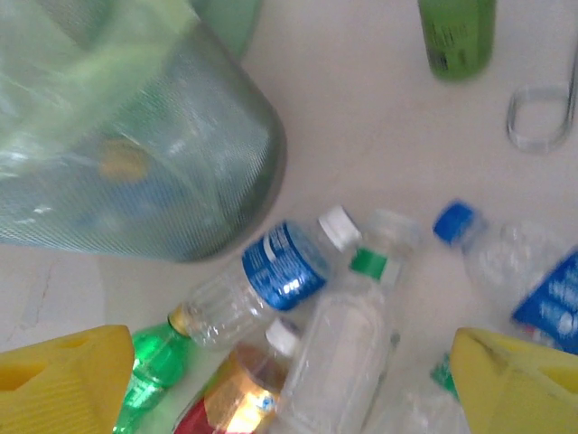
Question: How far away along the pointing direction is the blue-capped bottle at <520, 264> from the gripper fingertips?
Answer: 103 millimeters

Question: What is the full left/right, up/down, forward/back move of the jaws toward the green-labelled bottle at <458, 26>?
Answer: 113 millimeters to the right / 80 millimeters up / 203 millimeters forward

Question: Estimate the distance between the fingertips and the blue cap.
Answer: 188 millimeters

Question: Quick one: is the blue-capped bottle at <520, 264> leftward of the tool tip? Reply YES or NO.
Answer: NO

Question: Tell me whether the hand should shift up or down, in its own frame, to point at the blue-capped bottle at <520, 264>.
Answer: down

